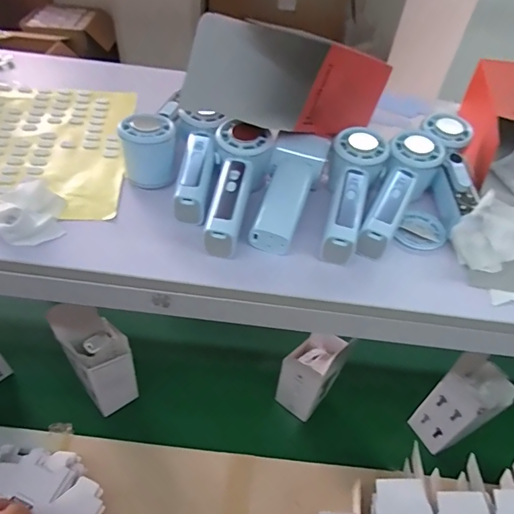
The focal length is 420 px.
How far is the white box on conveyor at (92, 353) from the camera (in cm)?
73.2
